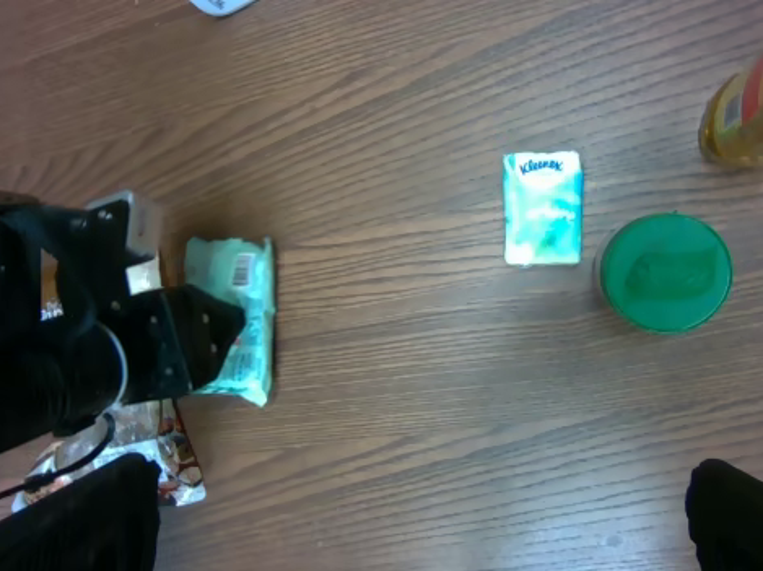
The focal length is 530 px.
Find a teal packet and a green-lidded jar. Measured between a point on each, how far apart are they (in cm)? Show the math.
Teal packet: at (544, 184), depth ≈ 34.9 cm
Green-lidded jar: at (662, 259), depth ≈ 28.3 cm
Offset across the image ≈ 7.3 cm
Depth offset = 34.9 − 28.3 = 6.6 cm
Straight-line distance = √(offset across the image² + depth offset²) = √(7.3² + 6.6²) = 9.8 cm
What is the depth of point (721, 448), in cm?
36.0
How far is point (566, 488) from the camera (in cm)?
38.6
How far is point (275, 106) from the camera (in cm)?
41.7
